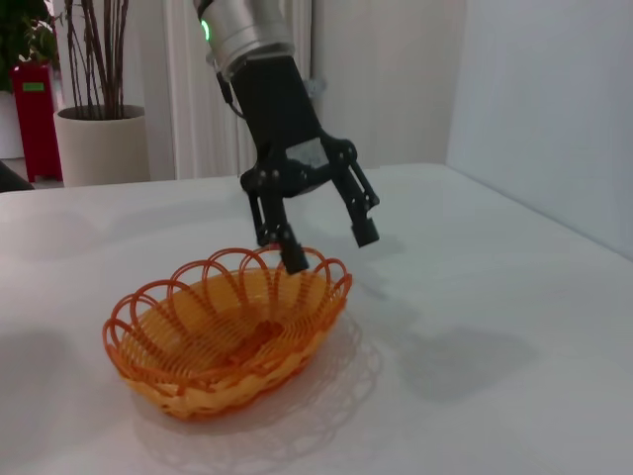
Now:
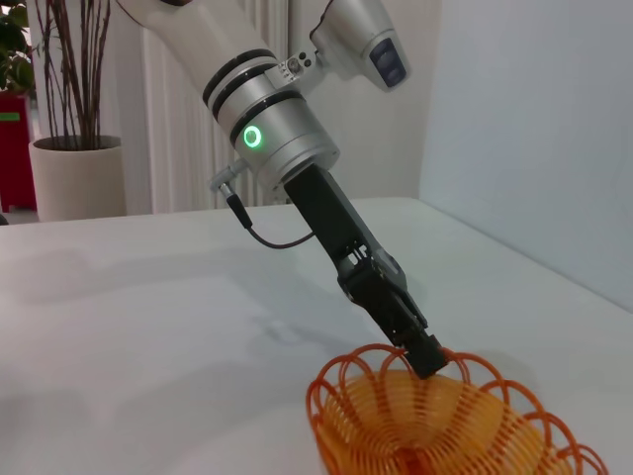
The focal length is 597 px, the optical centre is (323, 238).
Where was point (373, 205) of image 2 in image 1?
[398, 170]
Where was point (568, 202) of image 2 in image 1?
[598, 163]
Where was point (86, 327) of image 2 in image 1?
[118, 282]
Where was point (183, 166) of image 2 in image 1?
[206, 135]
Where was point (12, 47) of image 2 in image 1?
[34, 15]
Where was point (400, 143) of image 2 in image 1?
[424, 109]
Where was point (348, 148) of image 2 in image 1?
[371, 116]
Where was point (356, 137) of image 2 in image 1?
[380, 103]
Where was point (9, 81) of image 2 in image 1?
[32, 51]
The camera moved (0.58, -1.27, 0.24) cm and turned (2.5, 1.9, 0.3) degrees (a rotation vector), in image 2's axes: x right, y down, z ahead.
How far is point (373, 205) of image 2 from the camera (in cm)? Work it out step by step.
In image 1: (398, 170)
Lens distortion: small
Without the rotation = (398, 170) rotated by (-2.5, -1.9, -0.3) degrees = (377, 196)
Disparity in y = 196 − 205 = -9 px, too small to triangulate
Estimated depth ≈ 83.7 cm
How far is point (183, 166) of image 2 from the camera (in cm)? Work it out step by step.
In image 1: (206, 135)
Lens distortion: small
Without the rotation = (206, 135) rotated by (-2.5, -1.9, -0.3) degrees = (186, 162)
Disparity in y = 162 − 166 = -4 px, too small to triangulate
Estimated depth ≈ 170.1 cm
